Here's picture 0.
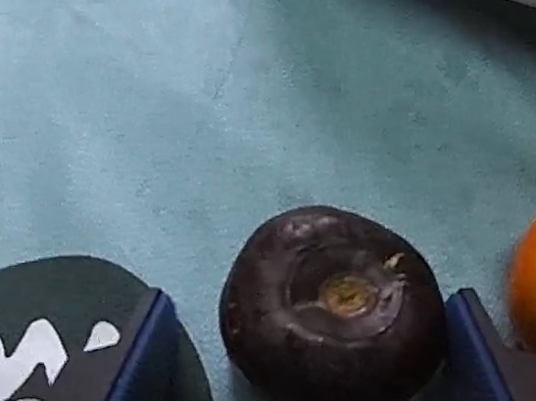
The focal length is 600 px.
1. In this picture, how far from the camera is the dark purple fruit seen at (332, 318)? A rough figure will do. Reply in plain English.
The camera is separated from the dark purple fruit seen at (332, 318) by 11 centimetres.
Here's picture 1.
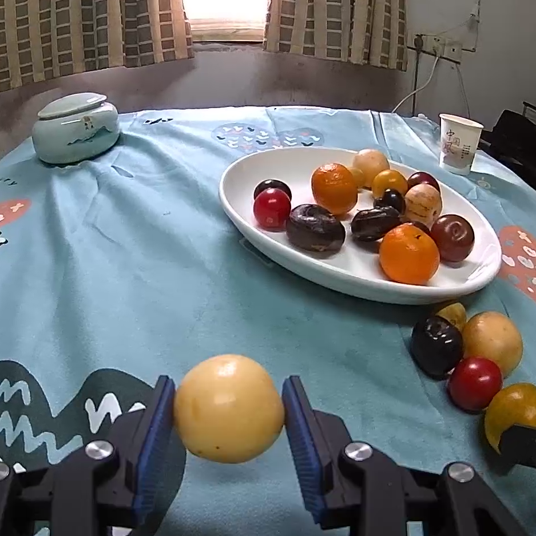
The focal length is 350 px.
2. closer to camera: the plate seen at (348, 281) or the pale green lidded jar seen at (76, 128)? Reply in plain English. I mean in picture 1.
For the plate seen at (348, 281) versus the pale green lidded jar seen at (76, 128), closer to the camera is the plate.
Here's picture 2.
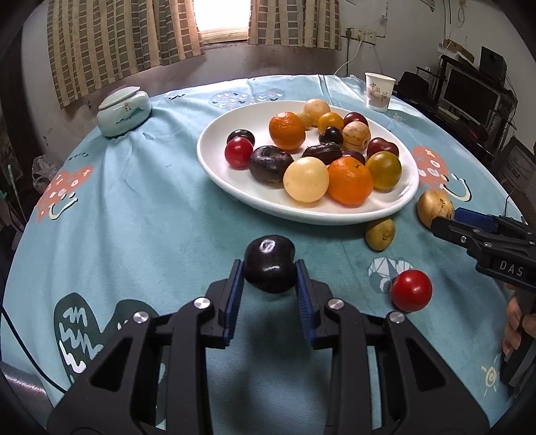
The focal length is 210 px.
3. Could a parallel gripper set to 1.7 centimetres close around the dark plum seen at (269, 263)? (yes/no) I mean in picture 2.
No
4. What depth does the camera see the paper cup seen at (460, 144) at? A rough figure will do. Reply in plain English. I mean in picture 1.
The paper cup seen at (460, 144) lies at roughly 40 centimetres from the camera.
